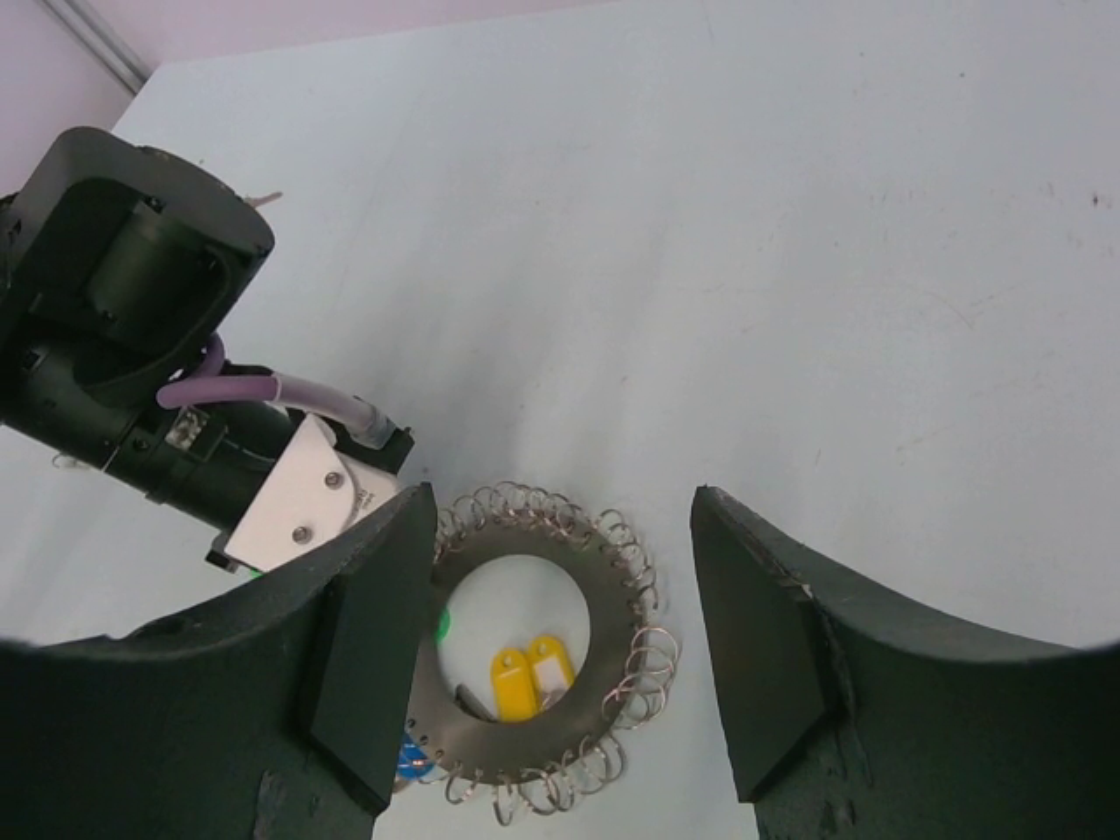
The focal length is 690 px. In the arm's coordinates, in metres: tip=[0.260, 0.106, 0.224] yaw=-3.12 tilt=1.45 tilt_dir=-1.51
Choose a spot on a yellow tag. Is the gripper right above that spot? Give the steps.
Yellow tag: at (511, 674)
Spot straight below the gripper: (706, 680)
Error right in the picture ≈ -0.094 m
Error up in the picture ≈ 0.007 m
Picture right, in the arm's axes = (cos(yaw), sin(yaw)) = (cos(-3.12), sin(-3.12)) = (-1.000, -0.022)
Picture up, in the arm's axes = (-sin(yaw), cos(yaw)) = (0.022, -1.000)
Move = error right · picture right + error up · picture up = -0.094 · (-1.000, -0.022) + 0.007 · (0.022, -1.000) = (0.094, -0.005) m
Goal = tip + move = (0.260, 0.106) + (0.094, -0.005) = (0.354, 0.101) m
Distance to move = √(0.094² + (-0.005)²) = 0.094 m
Lined up (within 0.02 m)? 0.094 ≥ 0.02, so no
